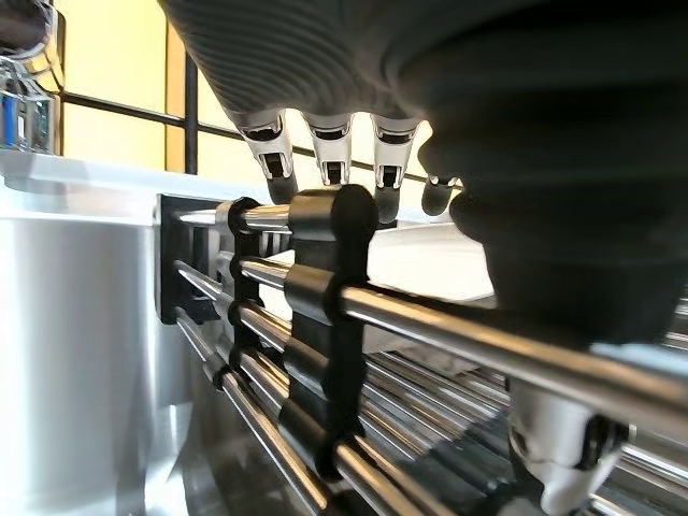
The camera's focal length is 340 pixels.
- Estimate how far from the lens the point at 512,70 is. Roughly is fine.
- Close to 48 mm.
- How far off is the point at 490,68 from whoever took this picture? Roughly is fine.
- That's 50 mm.
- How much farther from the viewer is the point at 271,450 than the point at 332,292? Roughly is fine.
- About 27 mm further away.
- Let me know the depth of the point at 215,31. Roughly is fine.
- 68 mm from the camera.
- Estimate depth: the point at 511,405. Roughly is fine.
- Close to 71 mm.
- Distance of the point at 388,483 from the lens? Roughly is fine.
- It's about 82 mm away.
